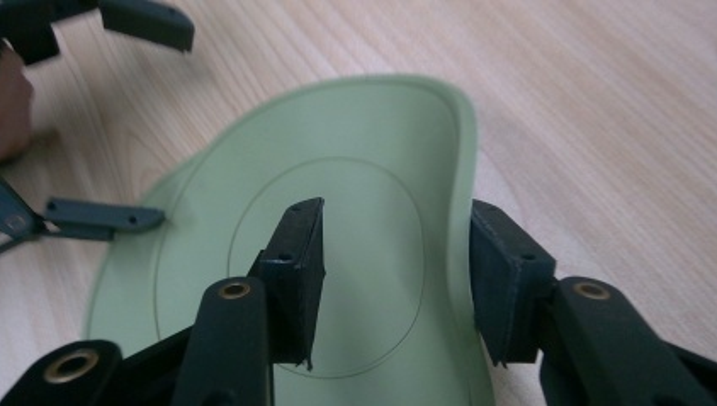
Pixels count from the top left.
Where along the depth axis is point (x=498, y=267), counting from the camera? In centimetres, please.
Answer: 7.6
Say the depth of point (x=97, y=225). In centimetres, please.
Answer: 14.0
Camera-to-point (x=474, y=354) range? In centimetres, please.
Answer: 9.2
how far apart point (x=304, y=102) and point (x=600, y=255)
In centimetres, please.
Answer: 13.3
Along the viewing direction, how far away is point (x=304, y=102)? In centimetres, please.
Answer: 16.3
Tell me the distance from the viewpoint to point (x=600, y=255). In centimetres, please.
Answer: 13.6
